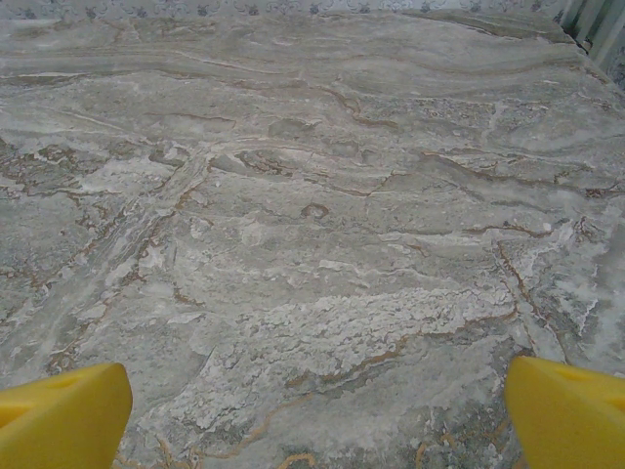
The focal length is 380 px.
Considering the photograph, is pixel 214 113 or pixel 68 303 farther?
pixel 214 113

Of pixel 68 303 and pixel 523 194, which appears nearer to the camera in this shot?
pixel 68 303

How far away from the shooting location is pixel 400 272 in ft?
0.61

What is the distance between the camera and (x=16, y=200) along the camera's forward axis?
8.57 inches

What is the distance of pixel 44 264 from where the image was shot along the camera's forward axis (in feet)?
0.62

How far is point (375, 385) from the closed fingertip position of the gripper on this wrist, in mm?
67

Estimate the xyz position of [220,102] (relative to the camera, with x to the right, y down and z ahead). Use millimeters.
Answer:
(-69, -97, 279)

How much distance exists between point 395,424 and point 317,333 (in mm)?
47

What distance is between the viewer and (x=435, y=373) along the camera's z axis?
0.504 feet

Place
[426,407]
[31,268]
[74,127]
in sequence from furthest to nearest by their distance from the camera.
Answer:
[74,127], [31,268], [426,407]

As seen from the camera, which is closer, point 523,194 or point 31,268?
point 31,268

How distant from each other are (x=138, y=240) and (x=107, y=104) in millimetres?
142

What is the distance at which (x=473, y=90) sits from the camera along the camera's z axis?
0.29 meters

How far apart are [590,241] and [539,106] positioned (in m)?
0.12

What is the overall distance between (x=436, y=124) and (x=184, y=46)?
0.760 ft

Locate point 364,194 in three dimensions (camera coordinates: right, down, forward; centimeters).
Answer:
(2.9, -2.3, 21.8)

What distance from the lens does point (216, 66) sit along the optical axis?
31.2cm

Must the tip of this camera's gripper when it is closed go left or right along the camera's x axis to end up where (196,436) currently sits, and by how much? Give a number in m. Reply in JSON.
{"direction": "left", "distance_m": 0.044}

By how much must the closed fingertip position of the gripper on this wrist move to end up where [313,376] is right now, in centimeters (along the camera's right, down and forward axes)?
(-0.1, 2.2, 6.0)

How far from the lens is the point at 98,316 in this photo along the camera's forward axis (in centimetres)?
17.1

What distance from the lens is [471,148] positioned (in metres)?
0.24

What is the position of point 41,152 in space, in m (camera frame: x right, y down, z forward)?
(-0.177, -0.053, 0.245)

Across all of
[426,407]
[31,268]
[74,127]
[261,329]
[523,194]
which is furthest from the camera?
[74,127]

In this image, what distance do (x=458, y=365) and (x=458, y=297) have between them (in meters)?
0.03

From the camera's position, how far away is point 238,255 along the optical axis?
7.55 inches

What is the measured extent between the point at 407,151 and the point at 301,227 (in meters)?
0.09

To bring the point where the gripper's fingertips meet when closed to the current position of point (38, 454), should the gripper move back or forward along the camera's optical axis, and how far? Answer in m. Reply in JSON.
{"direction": "back", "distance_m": 0.028}
